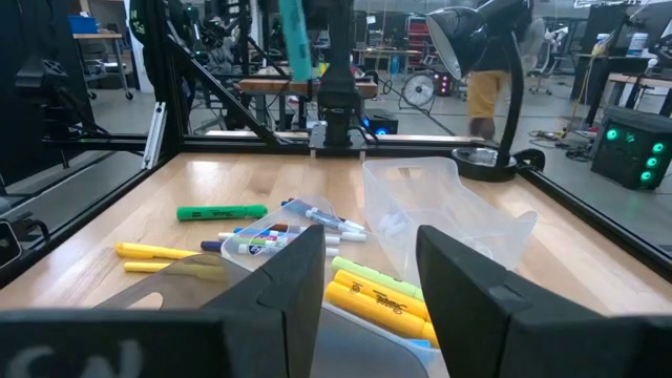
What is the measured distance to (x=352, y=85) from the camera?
2.270 feet

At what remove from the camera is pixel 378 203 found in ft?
1.428

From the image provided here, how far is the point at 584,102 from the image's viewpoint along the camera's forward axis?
388.1 cm

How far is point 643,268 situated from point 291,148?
0.620m

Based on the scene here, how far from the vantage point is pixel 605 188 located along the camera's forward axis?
281.6 centimetres

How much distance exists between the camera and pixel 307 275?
7.8 cm

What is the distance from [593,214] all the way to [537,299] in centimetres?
56.0

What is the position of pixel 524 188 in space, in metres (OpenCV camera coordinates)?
(0.348, -0.003, 0.624)

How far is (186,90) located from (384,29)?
4.153 metres

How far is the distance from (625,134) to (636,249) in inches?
123.33

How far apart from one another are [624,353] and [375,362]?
0.791ft

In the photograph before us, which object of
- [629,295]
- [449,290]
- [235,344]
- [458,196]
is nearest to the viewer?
[235,344]

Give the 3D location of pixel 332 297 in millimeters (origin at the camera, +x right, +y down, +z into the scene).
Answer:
(-3, 97, 307)

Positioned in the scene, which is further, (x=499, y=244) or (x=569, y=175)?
(x=569, y=175)

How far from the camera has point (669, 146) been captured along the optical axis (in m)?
2.566

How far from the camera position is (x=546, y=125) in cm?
404.7

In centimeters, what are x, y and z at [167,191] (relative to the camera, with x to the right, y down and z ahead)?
(-28.7, 0.2, 57.7)

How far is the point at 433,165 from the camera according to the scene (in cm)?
51.3

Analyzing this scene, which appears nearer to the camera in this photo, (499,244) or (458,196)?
(499,244)

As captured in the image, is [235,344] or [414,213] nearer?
[235,344]

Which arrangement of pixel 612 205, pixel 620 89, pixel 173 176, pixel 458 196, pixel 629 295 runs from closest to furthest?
pixel 629 295 → pixel 458 196 → pixel 173 176 → pixel 612 205 → pixel 620 89

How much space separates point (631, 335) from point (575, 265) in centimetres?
46.4

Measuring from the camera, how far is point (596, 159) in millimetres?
3071
